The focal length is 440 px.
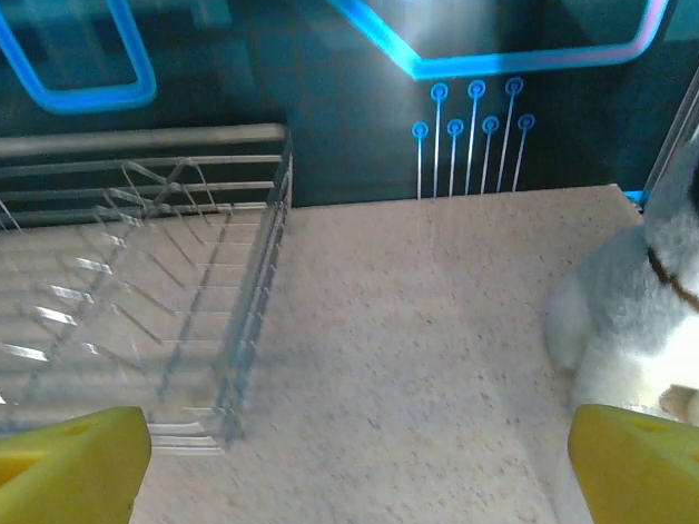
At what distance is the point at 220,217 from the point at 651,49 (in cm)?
47.4

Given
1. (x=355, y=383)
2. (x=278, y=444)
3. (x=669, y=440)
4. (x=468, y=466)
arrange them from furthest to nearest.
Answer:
(x=355, y=383) > (x=278, y=444) > (x=468, y=466) > (x=669, y=440)

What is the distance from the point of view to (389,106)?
0.443 m

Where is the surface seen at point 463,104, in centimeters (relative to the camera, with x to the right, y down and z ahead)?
(11.5, -16.0, 44.1)

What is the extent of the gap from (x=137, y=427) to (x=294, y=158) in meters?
0.419

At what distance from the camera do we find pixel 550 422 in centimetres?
30.7

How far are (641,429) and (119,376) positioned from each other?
0.391 m

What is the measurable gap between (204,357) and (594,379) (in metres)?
0.301

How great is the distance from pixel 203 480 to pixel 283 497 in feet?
0.195

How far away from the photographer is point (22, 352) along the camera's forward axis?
1.307ft

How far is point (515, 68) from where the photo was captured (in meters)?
0.416

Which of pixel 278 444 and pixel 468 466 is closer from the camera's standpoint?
pixel 468 466

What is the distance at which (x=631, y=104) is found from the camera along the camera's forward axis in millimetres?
438

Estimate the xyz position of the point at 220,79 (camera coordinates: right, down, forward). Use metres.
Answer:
(-0.125, -0.178, 0.424)

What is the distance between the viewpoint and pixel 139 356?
0.384m

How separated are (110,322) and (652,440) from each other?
446mm

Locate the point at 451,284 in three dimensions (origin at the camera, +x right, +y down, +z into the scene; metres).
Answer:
(0.096, 0.021, 0.412)

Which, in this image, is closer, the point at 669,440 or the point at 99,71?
the point at 669,440

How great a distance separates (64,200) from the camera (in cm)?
51.8

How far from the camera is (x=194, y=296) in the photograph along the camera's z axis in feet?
1.416

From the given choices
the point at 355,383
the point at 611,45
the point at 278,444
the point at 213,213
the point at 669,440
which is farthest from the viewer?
the point at 213,213

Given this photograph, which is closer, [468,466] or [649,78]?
[468,466]

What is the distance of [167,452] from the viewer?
1.037 feet
